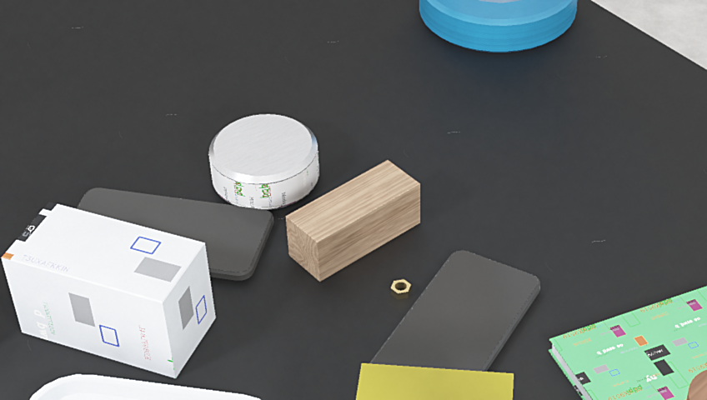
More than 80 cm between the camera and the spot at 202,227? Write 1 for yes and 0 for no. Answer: 1
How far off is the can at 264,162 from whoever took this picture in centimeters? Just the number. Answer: 105.8
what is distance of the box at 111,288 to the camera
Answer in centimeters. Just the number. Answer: 90.4
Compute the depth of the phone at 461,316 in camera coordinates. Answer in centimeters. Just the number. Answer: 96.5
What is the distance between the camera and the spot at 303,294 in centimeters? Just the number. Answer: 99.8
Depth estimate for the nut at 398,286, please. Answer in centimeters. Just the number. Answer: 99.7
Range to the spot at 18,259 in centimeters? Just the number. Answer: 92.7
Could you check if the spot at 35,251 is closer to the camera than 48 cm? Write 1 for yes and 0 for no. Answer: 0
